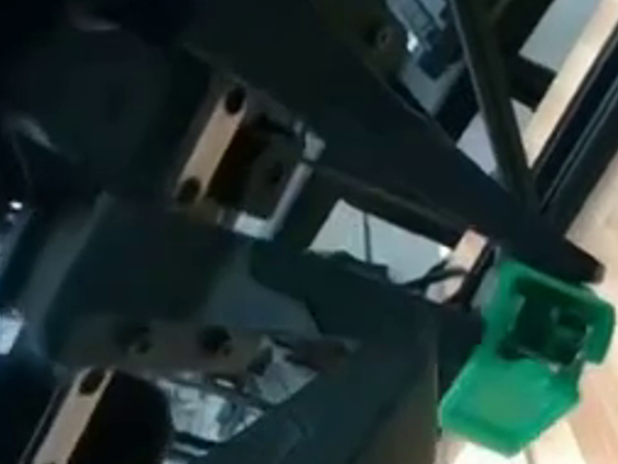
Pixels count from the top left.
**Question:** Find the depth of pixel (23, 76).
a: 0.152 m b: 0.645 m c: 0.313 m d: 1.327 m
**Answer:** a

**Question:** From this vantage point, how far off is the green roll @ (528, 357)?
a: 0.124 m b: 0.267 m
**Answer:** a

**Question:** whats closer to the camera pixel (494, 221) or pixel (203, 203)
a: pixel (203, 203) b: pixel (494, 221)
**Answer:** b

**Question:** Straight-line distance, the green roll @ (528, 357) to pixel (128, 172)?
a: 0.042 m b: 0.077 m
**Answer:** b

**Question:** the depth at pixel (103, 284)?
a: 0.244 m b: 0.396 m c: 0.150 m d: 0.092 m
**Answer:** c

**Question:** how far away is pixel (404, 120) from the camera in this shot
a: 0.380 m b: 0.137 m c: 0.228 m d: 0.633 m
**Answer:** b

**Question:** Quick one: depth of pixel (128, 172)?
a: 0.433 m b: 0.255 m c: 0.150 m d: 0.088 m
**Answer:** c

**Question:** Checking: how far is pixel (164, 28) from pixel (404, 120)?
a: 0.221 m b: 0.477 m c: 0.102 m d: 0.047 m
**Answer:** d

